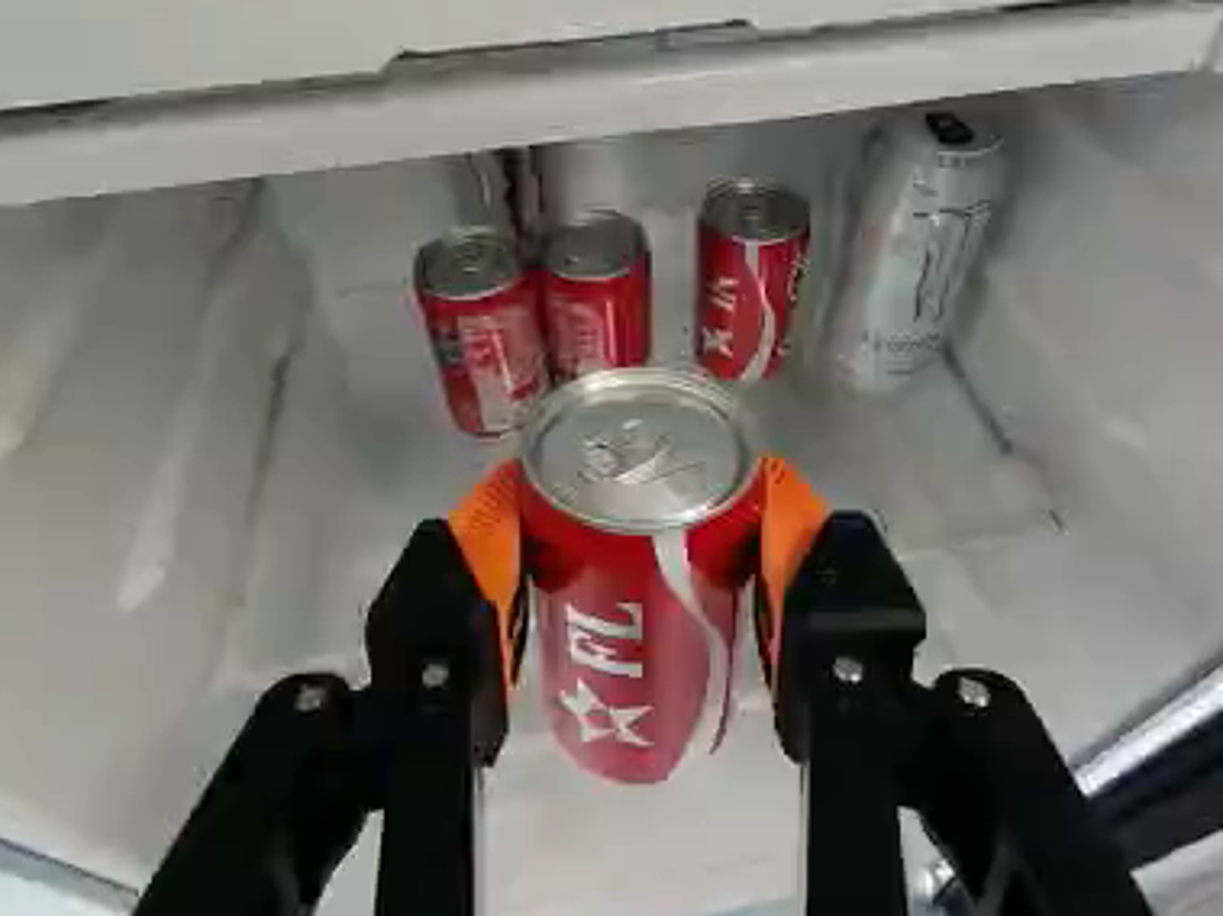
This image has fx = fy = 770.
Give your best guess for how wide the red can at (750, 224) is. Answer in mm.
~53 millimetres
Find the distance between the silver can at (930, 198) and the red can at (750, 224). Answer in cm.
~8.8 centimetres
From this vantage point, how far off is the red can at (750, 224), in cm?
~39.0 centimetres
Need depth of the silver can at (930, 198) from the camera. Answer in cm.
~34.1 centimetres
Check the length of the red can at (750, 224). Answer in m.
~0.108 metres
